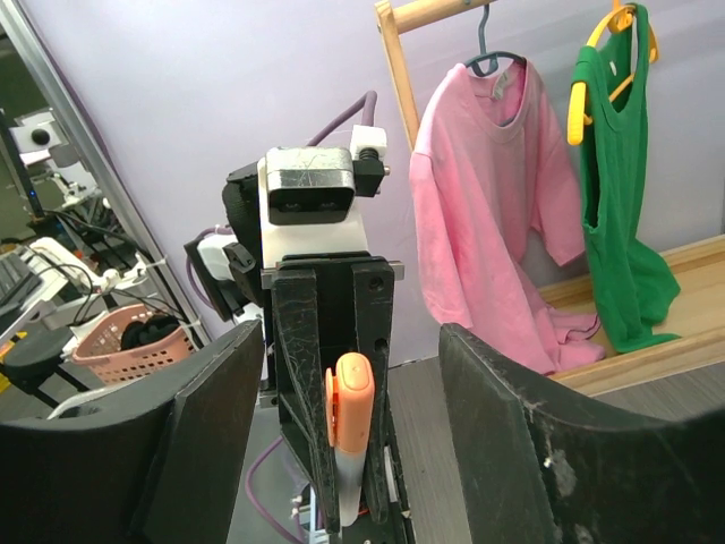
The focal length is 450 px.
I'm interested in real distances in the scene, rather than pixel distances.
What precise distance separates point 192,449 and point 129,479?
2.4 centimetres

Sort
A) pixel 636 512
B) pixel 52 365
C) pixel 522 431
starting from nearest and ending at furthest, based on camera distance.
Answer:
pixel 636 512 → pixel 522 431 → pixel 52 365

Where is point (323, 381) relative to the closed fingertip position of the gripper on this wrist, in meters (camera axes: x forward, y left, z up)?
(0.075, 0.014, -0.035)

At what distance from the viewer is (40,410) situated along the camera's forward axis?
2484 millimetres

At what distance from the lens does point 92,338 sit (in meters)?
1.004

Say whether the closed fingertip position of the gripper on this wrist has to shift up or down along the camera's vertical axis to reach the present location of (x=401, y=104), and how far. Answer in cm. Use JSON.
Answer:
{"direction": "up", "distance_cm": 23.2}

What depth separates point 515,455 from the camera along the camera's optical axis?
80 millimetres

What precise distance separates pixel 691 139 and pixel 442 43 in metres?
0.469

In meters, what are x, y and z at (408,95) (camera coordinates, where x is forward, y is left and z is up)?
(0.544, -0.064, 0.222)

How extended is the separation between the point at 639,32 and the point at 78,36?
764 mm

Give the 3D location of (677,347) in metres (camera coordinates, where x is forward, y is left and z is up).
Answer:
(0.629, -0.460, -0.100)

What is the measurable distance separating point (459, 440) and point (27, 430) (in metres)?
0.104

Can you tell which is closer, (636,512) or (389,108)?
(636,512)

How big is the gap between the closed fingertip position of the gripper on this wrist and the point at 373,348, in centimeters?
8.4

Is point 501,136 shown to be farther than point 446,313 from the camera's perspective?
Yes

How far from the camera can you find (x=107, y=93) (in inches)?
25.79

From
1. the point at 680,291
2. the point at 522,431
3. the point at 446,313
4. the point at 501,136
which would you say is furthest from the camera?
the point at 680,291

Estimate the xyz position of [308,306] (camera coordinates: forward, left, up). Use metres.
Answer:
(0.225, 0.024, -0.015)

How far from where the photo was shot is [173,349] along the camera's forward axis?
0.873 m

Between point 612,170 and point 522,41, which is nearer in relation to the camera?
point 612,170

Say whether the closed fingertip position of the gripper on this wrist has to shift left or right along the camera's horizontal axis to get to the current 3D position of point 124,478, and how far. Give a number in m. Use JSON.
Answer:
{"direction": "left", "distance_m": 0.031}

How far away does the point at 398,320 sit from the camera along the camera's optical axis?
87.2cm

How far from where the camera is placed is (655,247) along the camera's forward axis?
0.843 metres

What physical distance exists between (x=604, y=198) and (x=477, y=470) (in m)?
0.511

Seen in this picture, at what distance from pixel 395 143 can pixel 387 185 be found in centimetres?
7.0

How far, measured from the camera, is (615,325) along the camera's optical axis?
0.626m

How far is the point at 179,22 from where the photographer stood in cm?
62.0
